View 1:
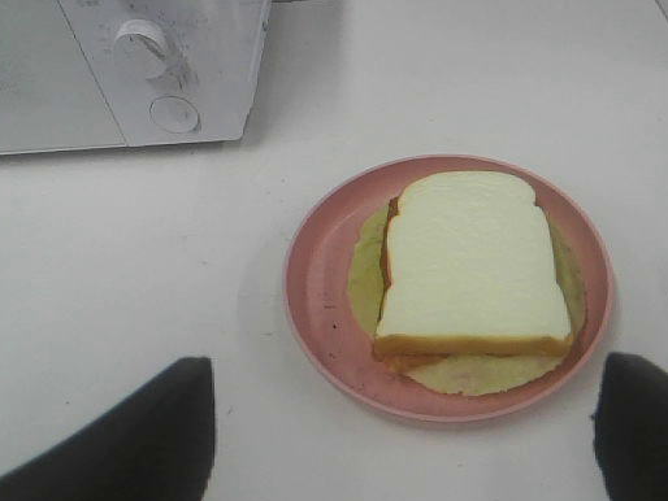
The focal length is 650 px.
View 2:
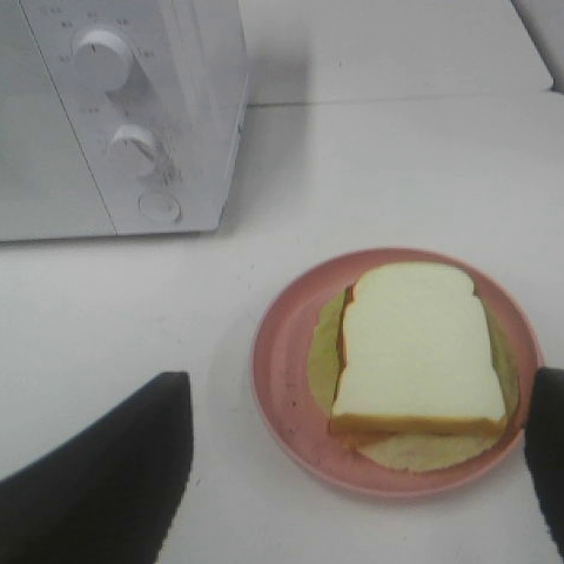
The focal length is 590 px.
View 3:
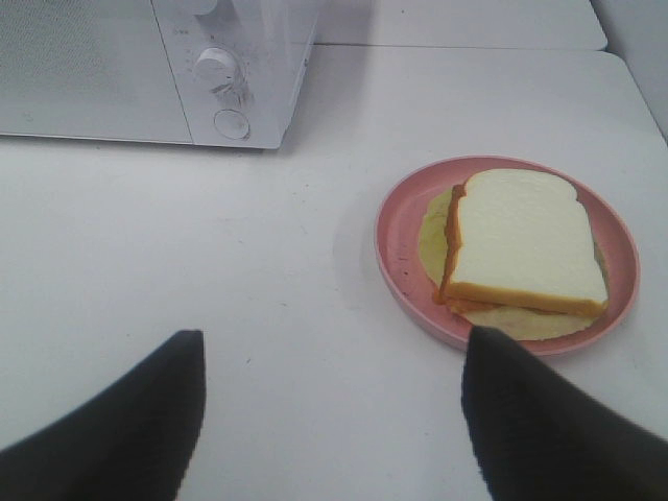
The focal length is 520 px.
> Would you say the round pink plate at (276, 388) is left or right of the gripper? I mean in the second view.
I'm going with left.
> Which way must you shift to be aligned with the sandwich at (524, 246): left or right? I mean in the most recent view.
My answer: right.
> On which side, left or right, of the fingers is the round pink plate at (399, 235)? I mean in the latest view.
For the round pink plate at (399, 235), it's right.
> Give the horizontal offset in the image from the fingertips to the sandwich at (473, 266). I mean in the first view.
It's 4.6 cm right.
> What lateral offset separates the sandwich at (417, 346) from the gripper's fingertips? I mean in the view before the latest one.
It's 4.5 cm right.
